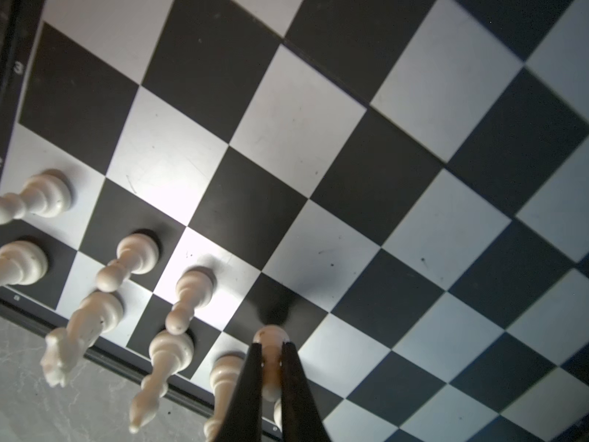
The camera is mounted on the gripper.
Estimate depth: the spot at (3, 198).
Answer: 7.2 cm
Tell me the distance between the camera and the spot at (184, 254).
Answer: 10.2 cm
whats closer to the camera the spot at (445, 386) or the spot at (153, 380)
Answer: the spot at (153, 380)
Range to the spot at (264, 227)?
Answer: 10.0 cm
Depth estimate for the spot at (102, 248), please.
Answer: 9.9 cm
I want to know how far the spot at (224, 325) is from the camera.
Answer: 11.4 cm
